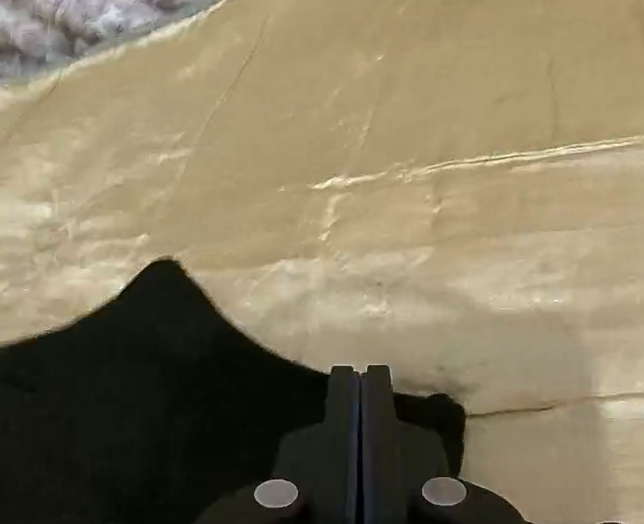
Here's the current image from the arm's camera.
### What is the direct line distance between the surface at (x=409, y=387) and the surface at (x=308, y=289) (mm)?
44

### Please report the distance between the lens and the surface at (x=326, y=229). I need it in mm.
162

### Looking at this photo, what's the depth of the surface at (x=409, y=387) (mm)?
121

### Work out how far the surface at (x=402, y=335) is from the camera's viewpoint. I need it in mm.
129

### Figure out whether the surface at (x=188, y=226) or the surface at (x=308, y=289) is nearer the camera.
surface at (x=308, y=289)

